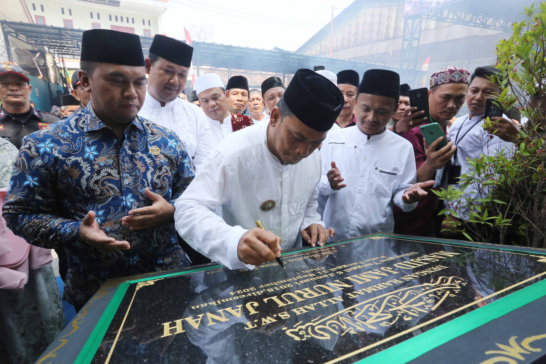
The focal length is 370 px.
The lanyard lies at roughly 182.1 cm from the camera.
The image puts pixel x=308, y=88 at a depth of 115.0 cm.
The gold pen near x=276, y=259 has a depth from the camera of 104.2 cm.
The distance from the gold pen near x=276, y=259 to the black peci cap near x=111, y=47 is 80.0 cm.
